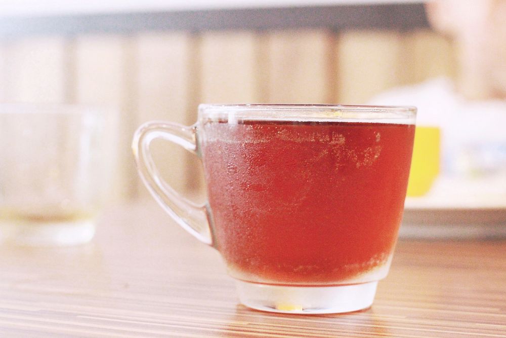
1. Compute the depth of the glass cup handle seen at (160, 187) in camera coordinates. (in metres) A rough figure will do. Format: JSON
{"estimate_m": 0.41}
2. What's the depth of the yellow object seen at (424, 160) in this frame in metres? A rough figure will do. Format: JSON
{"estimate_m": 0.64}
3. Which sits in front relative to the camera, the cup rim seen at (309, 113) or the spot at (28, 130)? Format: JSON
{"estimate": "cup rim seen at (309, 113)"}
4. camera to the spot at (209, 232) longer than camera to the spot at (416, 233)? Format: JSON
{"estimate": false}
